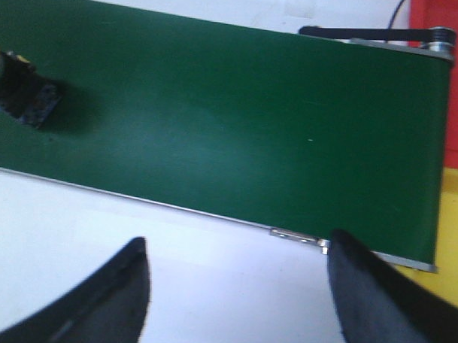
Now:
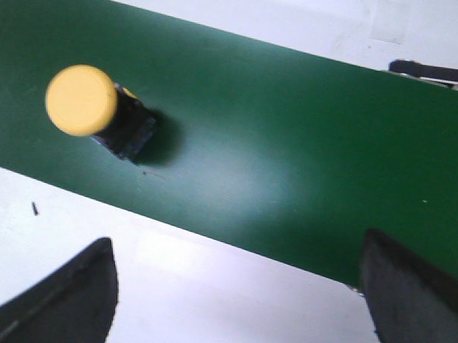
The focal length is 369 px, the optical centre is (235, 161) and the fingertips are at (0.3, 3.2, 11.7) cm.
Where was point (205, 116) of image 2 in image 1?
[109, 84]
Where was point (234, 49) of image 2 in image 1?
[130, 20]
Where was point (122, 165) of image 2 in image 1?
[28, 133]
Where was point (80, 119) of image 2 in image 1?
out of view
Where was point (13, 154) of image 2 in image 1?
out of view
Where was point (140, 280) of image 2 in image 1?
[79, 257]
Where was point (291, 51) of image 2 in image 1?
[186, 19]
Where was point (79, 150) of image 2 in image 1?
out of view
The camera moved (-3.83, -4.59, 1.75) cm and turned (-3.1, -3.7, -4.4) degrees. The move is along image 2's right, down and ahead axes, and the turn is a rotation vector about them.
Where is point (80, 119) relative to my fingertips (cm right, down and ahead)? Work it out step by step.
In image 1: out of view, so can't triangulate
Estimated depth ≈ 19.1 cm
Right of the camera = (x - centre x) · depth / focal length = (80 - 235) · 19.1 / 369 = -8.0 cm
Down from the camera = (y - centre y) · depth / focal length = (119 - 161) · 19.1 / 369 = -2.2 cm
From the fingertips = (right, down, depth) - fingertips = (-8.0, -2.2, 19.1) - (0.3, 3.2, 11.7) = (-8.3, -5.4, 7.4) cm
Would closing now pinch that exact spot? no
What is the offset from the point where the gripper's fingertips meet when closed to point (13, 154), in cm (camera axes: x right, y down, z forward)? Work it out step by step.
In image 1: out of view, so can't triangulate
Estimated depth ≈ 27.9 cm
Right of the camera ≈ -16.5 cm
Down from the camera ≈ -0.5 cm
From the fingertips = (right, down, depth) - fingertips = (-16.5, -0.5, 27.9) - (0.3, 3.2, 11.7) = (-16.8, -3.7, 16.2) cm
Would closing now pinch that exact spot? no
